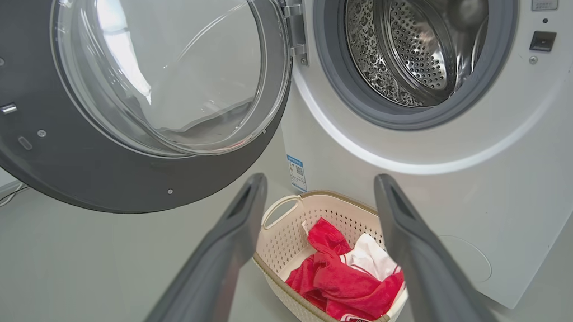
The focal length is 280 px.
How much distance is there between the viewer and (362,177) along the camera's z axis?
0.583m

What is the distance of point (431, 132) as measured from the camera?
1.472 ft

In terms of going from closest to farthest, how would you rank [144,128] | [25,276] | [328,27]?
[144,128]
[328,27]
[25,276]

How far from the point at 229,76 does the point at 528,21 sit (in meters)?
0.400

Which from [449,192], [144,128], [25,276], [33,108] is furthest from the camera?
[25,276]

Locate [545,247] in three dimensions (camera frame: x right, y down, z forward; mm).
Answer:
(389, 130, 364)

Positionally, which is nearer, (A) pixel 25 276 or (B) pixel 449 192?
(B) pixel 449 192

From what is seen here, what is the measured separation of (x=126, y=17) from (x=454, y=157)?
496 millimetres

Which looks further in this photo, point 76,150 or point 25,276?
point 25,276

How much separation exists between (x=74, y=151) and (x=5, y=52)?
0.372 ft

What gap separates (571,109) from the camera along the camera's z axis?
11.29 inches

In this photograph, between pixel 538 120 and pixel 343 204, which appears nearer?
pixel 538 120

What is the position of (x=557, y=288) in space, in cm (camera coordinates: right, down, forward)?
(54.6, 25.7, 47.5)

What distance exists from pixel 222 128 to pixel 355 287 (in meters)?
0.352

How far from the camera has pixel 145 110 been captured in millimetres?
365

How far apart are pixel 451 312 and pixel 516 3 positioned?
408 mm

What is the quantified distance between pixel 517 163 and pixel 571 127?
75 mm

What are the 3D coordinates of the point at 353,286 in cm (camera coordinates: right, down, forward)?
(11.8, 22.2, 46.2)

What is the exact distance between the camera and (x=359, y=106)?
0.530m

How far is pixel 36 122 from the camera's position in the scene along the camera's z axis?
0.305m

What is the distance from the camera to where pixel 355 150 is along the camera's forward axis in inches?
22.45

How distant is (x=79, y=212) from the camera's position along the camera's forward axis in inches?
37.38

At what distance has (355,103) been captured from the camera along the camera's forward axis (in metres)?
0.534
